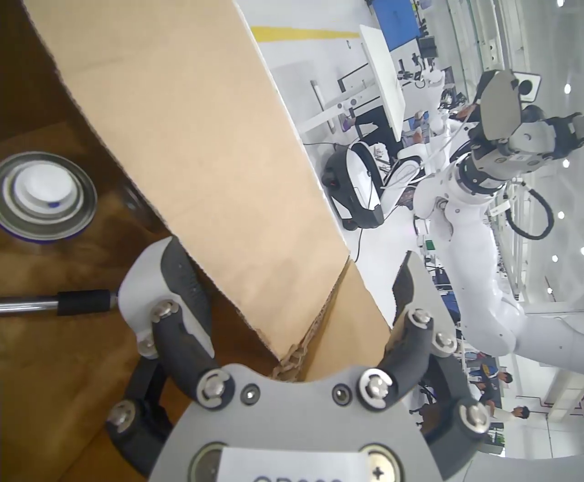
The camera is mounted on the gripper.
**Question:** Camera distance of the black grip at (x=84, y=302)?
[A] 16 centimetres
[B] 10 centimetres
[C] 7 centimetres
**Answer:** A

**Question:** Determine the distance from the point at (x=327, y=13) to the black grip at (x=84, y=302).
[A] 829 centimetres
[B] 395 centimetres
**Answer:** B

**Question:** From where the camera sits, does the point at (x=338, y=246) lie nearer than the point at (x=327, y=13)?
[A] No
[B] Yes
**Answer:** B

**Question:** Give me the depth of the point at (x=159, y=265).
[A] 5 centimetres
[B] 8 centimetres
**Answer:** B

**Question:** Distance of the point at (x=511, y=440) relative to the point at (x=325, y=43)?
[A] 703 centimetres
[B] 365 centimetres
**Answer:** A

**Question:** Tell me the distance from the viewpoint to the point at (x=509, y=32).
[A] 4729 centimetres
[B] 520 centimetres
[C] 1085 centimetres
[D] 2265 centimetres
**Answer:** B

**Question:** Less than 180 centimetres from the camera: is that where the point at (x=511, y=440) is?
[A] Yes
[B] No
**Answer:** B

**Question:** Estimate the distance from the camera to the point at (x=77, y=266).
[A] 55 centimetres
[B] 30 centimetres
[C] 17 centimetres
[D] 9 centimetres
**Answer:** C

